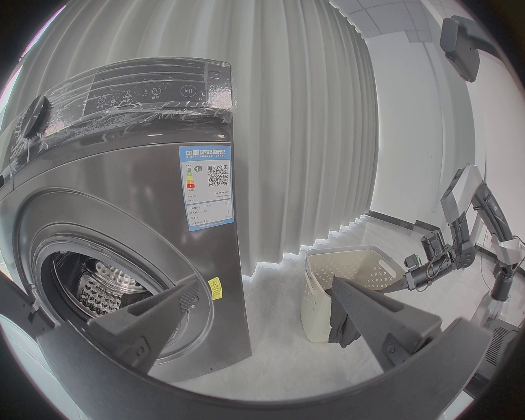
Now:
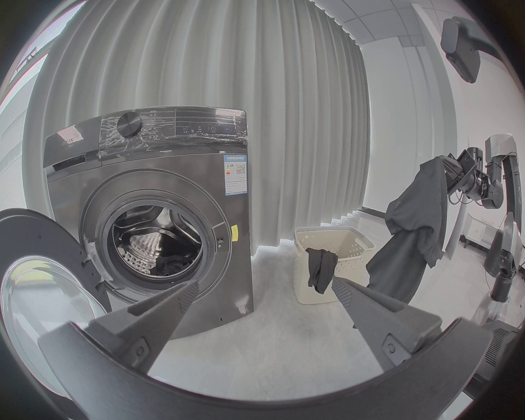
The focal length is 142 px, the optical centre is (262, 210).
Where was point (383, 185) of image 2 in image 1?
[392, 188]
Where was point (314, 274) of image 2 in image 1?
[339, 328]
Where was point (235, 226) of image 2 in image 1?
[214, 280]
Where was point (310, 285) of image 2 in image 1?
[332, 340]
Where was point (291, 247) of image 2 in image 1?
[296, 263]
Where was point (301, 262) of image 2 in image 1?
[316, 302]
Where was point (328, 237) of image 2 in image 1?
[346, 259]
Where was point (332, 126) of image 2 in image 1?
[342, 120]
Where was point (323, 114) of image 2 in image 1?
[333, 106]
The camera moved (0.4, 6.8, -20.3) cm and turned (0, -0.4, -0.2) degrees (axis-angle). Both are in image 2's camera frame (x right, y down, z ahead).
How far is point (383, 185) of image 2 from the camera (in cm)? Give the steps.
In image 1: (392, 188)
Lens distortion: too large to triangulate
Estimated depth ≈ 172.5 cm
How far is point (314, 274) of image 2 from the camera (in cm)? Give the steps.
In image 1: (339, 328)
Lens distortion: too large to triangulate
Estimated depth ≈ 47.1 cm
